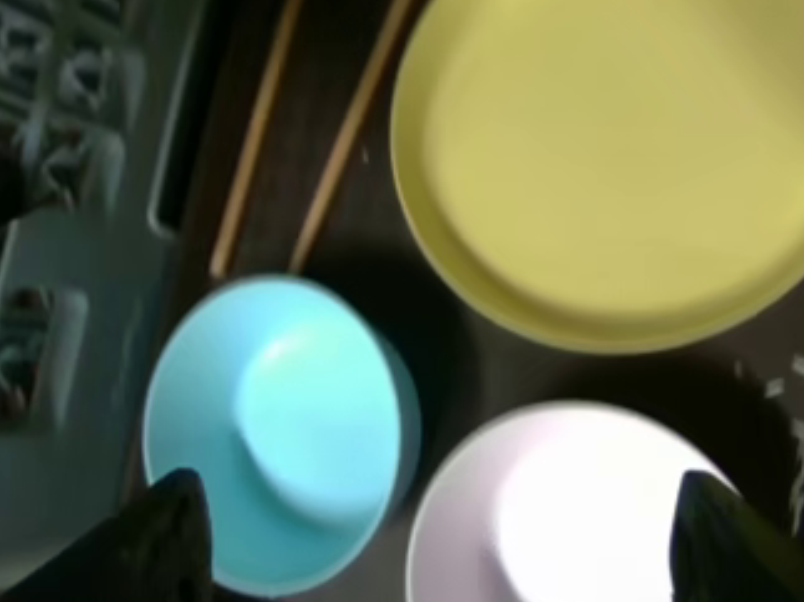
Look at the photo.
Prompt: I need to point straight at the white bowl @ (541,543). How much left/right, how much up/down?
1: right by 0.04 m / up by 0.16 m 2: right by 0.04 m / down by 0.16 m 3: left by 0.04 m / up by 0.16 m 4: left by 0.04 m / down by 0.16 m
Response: 2

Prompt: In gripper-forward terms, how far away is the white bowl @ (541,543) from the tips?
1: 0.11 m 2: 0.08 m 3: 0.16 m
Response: 3

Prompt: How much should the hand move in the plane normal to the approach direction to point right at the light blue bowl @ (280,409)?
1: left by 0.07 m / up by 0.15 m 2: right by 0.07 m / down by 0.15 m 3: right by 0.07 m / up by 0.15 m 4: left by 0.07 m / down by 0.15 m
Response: 4

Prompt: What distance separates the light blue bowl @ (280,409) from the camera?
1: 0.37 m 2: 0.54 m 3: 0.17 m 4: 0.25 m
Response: 1

